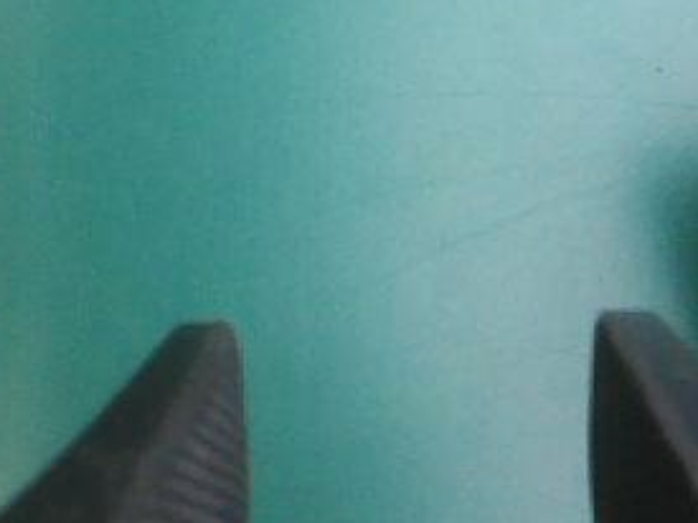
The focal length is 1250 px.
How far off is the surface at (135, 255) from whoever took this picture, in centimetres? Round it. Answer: 38 cm
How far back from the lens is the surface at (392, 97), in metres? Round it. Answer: 0.39 m
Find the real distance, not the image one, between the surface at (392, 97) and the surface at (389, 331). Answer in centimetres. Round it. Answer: 7 cm
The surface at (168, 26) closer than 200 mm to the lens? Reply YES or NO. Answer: NO
